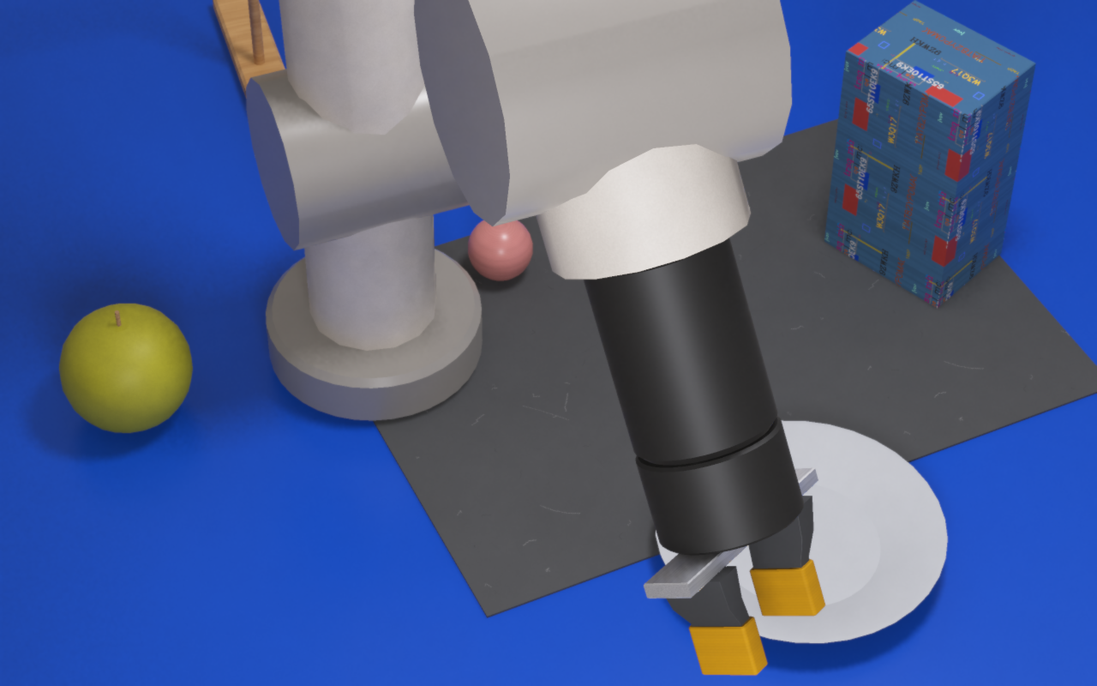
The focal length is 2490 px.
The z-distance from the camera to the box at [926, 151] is 4.7 feet.
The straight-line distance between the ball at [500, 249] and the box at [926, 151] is 0.9 feet.
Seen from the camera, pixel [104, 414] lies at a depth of 4.6 feet.
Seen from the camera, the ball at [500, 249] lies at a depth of 4.9 feet.
